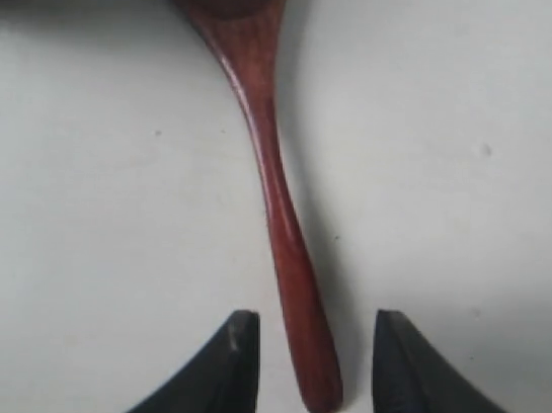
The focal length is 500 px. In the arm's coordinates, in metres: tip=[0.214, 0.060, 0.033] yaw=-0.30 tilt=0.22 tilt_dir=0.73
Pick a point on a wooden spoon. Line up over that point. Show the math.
Wooden spoon: pixel (237, 21)
Going straight down, the gripper lands at: (304, 293)
Offset right in the image ≈ -0.020 m
Offset up in the image ≈ 0.083 m
Image right, in the arm's axes = (cos(yaw), sin(yaw)) = (cos(-0.30), sin(-0.30)) = (0.955, -0.296)
Image up, in the arm's axes = (-sin(yaw), cos(yaw)) = (0.296, 0.955)
Move = offset right × image right + offset up × image up = -0.020 × (0.955, -0.296) + 0.083 × (0.296, 0.955) = (0.005, 0.085) m
New position = tip + move = (0.214, 0.060) + (0.005, 0.085) = (0.219, 0.145) m
Length of the move = √(0.005² + 0.085²) = 0.085 m
Lined up before moving (within 0.02 m)? 0.085 ≥ 0.02, so no
